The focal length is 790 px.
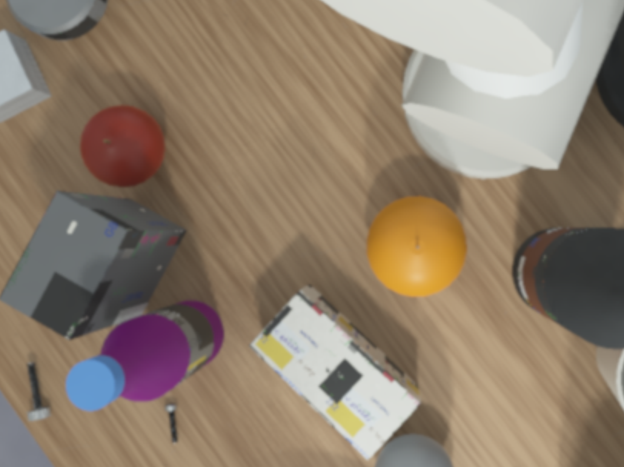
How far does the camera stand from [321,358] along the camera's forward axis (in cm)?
62.9

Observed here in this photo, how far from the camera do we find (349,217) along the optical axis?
696 millimetres

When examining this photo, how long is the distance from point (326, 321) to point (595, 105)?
29.8cm

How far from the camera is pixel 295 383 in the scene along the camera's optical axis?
0.631 metres

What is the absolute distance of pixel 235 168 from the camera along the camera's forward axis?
0.706 m

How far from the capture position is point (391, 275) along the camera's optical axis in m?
0.628

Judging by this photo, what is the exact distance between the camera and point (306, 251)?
2.296 feet

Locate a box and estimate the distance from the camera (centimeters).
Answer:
[337, 370], 62.7 centimeters

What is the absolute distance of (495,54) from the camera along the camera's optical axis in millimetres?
300

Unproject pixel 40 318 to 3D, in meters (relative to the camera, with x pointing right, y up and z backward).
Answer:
(-0.190, -0.059, -0.564)

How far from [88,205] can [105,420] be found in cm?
23.9

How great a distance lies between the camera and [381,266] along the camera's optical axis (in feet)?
2.066

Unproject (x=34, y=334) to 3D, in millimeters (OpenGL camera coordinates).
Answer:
(-250, -90, -727)
